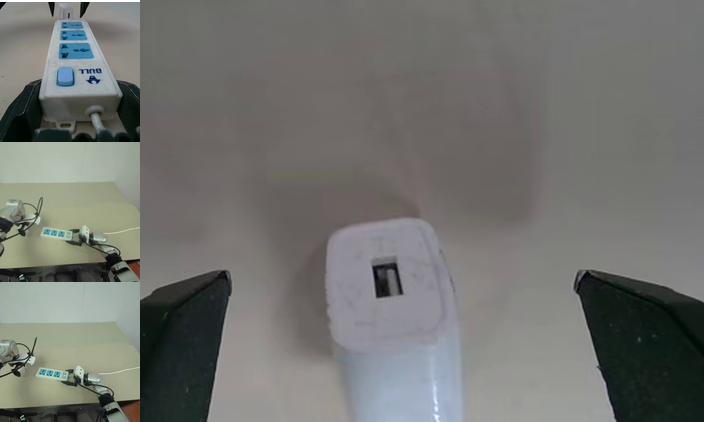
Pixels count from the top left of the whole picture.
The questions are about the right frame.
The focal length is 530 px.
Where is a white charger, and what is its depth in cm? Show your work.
Position in the image: (395, 356)
Edge pixels: (342, 367), (460, 351)
Span in the image = sqrt((460 - 342)^2 + (367 - 351)^2) = 119 px
Real span ≈ 2.0 cm
Depth = focal length * real span / span in the image = 530 * 2.0 / 119 = 8.9 cm
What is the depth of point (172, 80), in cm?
8.7
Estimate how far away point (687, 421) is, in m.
0.069
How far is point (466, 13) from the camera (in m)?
0.084
